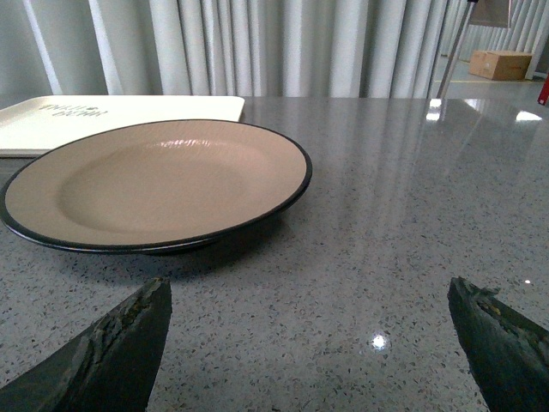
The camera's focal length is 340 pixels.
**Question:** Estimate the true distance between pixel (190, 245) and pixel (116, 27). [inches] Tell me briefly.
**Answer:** A string stretched from pixel (190, 245) to pixel (116, 27) would measure 24.2 inches.

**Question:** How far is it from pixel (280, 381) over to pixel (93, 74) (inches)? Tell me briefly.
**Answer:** Measured in 3D, the distance from pixel (280, 381) to pixel (93, 74) is 29.5 inches.

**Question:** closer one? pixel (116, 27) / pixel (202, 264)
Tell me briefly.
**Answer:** Comparing how far pixel (116, 27) and pixel (202, 264) are from the camera, the nearer is pixel (202, 264).

